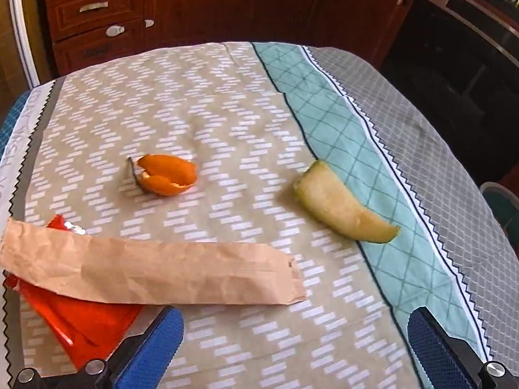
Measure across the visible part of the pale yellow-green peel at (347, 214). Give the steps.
True size ≈ 8.5 cm
Opposite edges: (301, 174), (380, 243)
Size in the image = √((380 − 301)² + (243 − 174)²) = 105 px
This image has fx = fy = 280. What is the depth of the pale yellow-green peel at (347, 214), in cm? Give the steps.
Distance from the camera = focal length × true size ÷ size in the image = 280 × 8.5 ÷ 105 = 22.7 cm
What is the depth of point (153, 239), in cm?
18.3
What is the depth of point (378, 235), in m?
0.21
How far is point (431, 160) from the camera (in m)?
0.31
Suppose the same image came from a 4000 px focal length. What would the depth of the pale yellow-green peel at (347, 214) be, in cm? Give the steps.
Distance from the camera = focal length × true size ÷ size in the image = 4000 × 8.5 ÷ 105 = 323.8 cm
